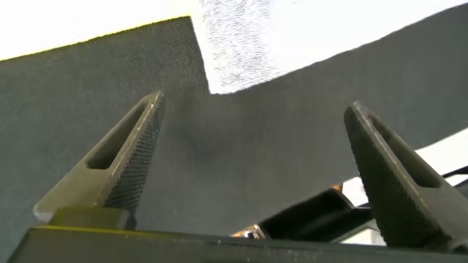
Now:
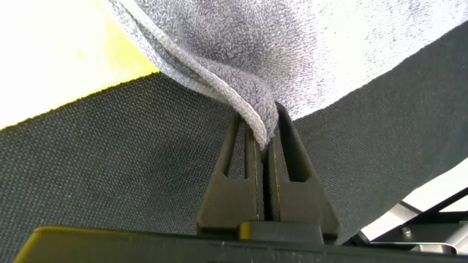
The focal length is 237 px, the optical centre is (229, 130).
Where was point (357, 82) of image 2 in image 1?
[349, 47]
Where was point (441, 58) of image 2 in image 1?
[427, 40]
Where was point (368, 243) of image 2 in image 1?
[353, 208]
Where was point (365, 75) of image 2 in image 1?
[356, 42]
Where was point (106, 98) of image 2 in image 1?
[169, 26]
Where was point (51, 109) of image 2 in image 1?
[135, 28]
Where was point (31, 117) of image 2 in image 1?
[124, 31]
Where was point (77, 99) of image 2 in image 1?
[152, 23]
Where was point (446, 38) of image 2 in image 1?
[433, 23]
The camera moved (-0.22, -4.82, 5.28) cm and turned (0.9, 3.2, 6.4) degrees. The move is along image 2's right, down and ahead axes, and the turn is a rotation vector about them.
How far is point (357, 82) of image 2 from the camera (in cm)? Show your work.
Match in image 1: (349, 47)
Lens distortion: small
Corrected for the turn = (349, 47) rotated by (-0.9, -3.2, -6.4) degrees = (323, 41)
Parallax in y = 41 - 82 = -41 px
Pixels from centre = 41 - 130 = -89 px
Depth = (focal length · move down - pixels from centre · move ahead) / parallax = (237 · (-4.82) - (-89) · 5.28) / (-41) = (-1142.34 - (-469.92)) / (-41) = -672.42 / (-41) = 16.4 cm
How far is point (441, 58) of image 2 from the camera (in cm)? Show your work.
Match in image 1: (427, 40)
Lens distortion: small
Corrected for the turn = (427, 40) rotated by (-0.9, -3.2, -6.4) degrees = (394, 28)
Parallax in x = 394 - 441 = -47 px
Pixels from centre = 394 - 229 = 165 px
Depth = (focal length · move right - pixels from centre · move ahead) / parallax = (237 · (-0.22) - 165 · 5.28) / (-47) = (-52.14 - 871.2) / (-47) = -923.34 / (-47) = 19.6 cm
